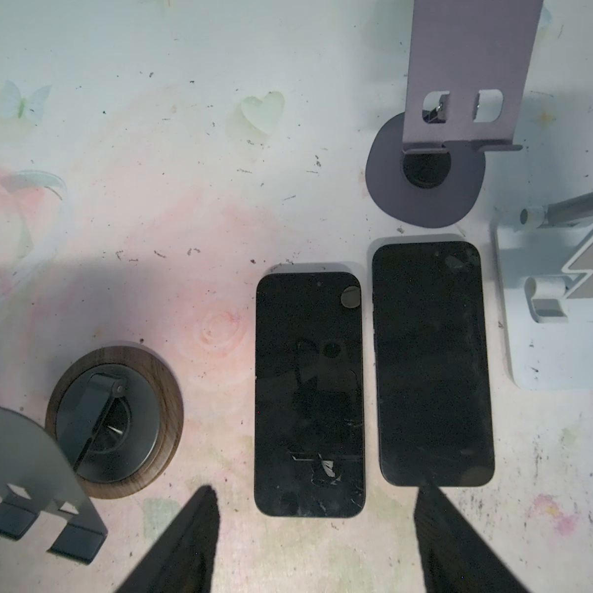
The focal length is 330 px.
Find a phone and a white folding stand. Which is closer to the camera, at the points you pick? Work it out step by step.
Phone: at (309, 312), depth ≈ 23.0 cm
White folding stand: at (582, 250), depth ≈ 15.5 cm
Compare the depths: 15.5 < 23.0
Answer: white folding stand
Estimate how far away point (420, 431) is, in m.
0.217
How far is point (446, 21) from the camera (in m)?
0.160
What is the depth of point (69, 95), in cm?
27.2
